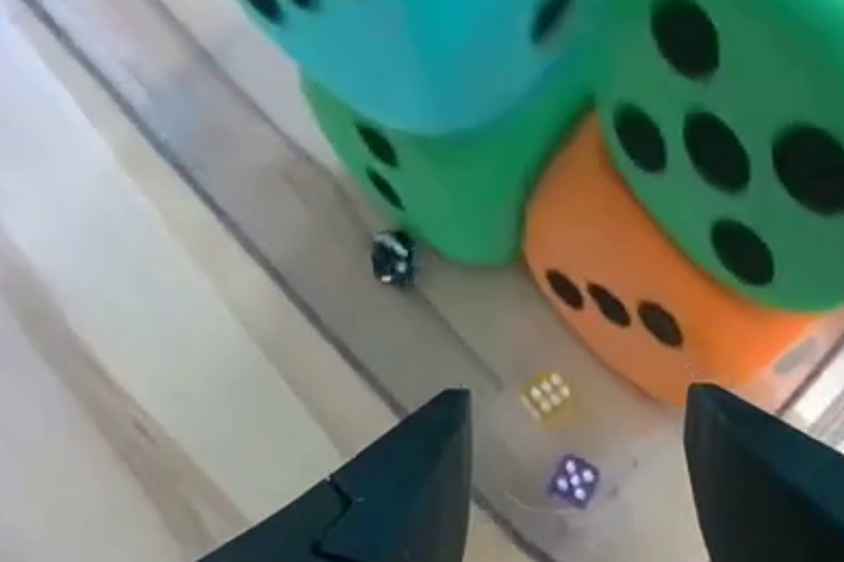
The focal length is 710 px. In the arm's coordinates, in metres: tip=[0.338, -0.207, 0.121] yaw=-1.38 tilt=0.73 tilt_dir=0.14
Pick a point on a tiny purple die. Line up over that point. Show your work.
Tiny purple die: at (576, 482)
Going straight down, the gripper lands at: (535, 511)
Error right in the picture ≈ 0.013 m
Error up in the picture ≈ 0.010 m
Picture right, in the arm's axes = (cos(yaw), sin(yaw)) = (cos(-1.38), sin(-1.38)) = (0.190, -0.982)
Picture up, in the arm's axes = (-sin(yaw), cos(yaw)) = (0.982, 0.190)
Move = error right × picture right + error up × picture up = 0.013 × (0.190, -0.982) + 0.010 × (0.982, 0.190) = (0.012, -0.011) m
New position = tip + move = (0.338, -0.207) + (0.012, -0.011) = (0.350, -0.218) m
Length of the move = √(0.012² + (-0.011)²) = 0.016 m
Lined up to begin with (within 0.02 m)? 0.016 < 0.02, so yes
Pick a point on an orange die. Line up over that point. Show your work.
Orange die: at (675, 333)
Going straight down, the gripper lands at: (535, 511)
Error right in the picture ≈ 0.033 m
Error up in the picture ≈ 0.040 m
Picture right, in the arm's axes = (cos(yaw), sin(yaw)) = (cos(-1.38), sin(-1.38)) = (0.190, -0.982)
Picture up, in the arm's axes = (-sin(yaw), cos(yaw)) = (0.982, 0.190)
Move = error right × picture right + error up × picture up = 0.033 × (0.190, -0.982) + 0.040 × (0.982, 0.190) = (0.046, -0.025) m
New position = tip + move = (0.338, -0.207) + (0.046, -0.025) = (0.384, -0.232) m
Length of the move = √(0.046² + (-0.025)²) = 0.052 m
Lined up to begin with (within 0.02 m)? 0.052 ≥ 0.02, so no
